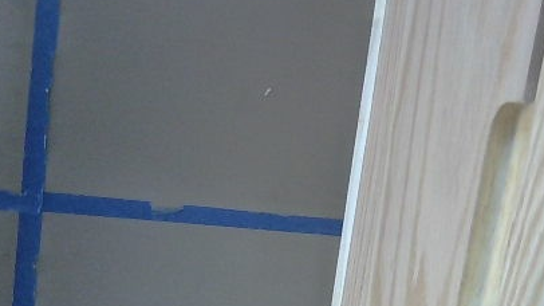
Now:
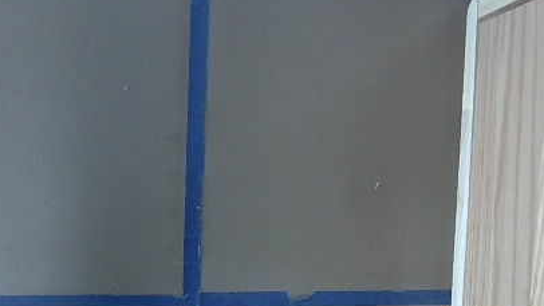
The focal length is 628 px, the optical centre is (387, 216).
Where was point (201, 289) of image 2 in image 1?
[45, 188]
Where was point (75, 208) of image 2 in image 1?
out of view
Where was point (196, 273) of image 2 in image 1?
[39, 168]
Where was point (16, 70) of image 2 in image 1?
out of view
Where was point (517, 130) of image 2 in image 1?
[424, 38]
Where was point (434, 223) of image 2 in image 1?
[330, 144]
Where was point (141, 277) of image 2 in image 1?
out of view
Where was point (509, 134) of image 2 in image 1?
[416, 43]
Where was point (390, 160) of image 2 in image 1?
[285, 65]
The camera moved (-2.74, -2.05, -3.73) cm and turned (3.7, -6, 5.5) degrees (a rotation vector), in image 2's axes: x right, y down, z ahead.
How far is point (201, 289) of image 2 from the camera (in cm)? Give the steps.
Match in image 1: (45, 188)
Lens distortion: small
Corrected for the turn = (45, 188) rotated by (-3.7, 6, -5.5) degrees = (126, 257)
Shift in x = 126 - 201 = -75 px
Pixels from centre = 126 - 387 = -261 px
Depth = (focal length * move right - pixels from centre * move ahead) / shift = (628 * (-2.74) - (-261) * (-3.73)) / (-75) = (-1720.72 - 973.53) / (-75) = -2694.25 / (-75) = 35.9 cm
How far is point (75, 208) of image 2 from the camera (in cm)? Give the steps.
Match in image 1: out of view, so can't triangulate
Depth by eye: about 33.3 cm
